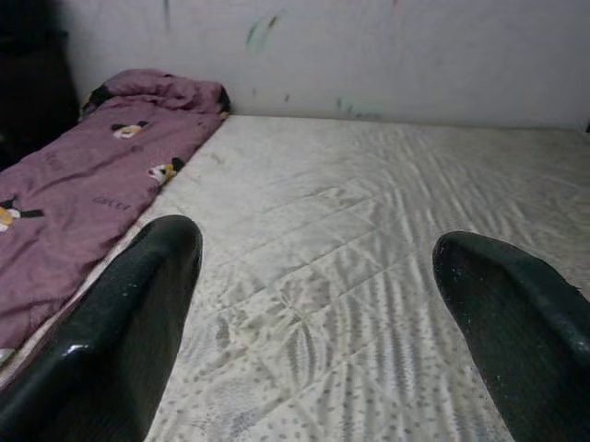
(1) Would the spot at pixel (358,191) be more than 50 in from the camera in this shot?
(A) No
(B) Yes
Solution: A
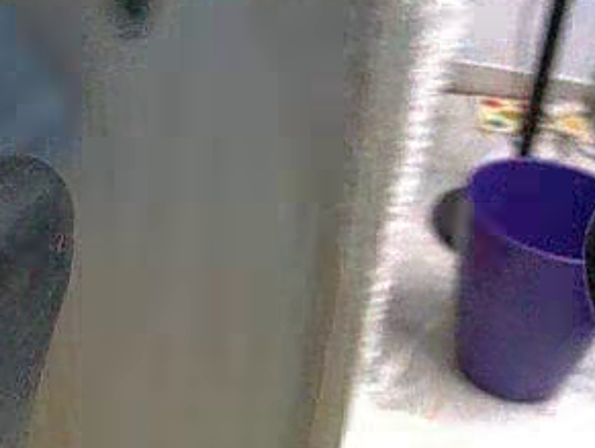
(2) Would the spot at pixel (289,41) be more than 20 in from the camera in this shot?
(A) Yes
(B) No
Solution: B
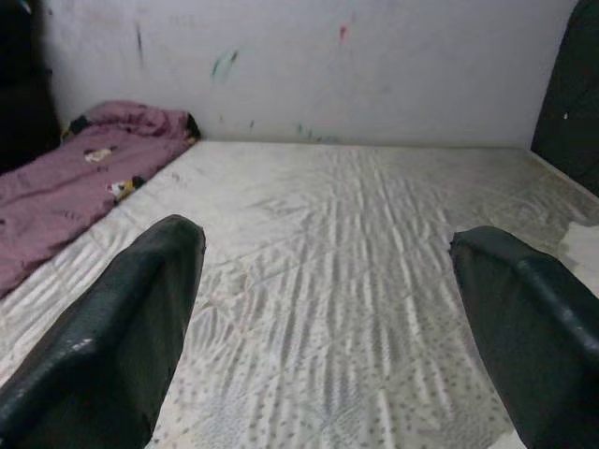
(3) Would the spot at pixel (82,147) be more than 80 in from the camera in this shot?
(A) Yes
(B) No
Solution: B
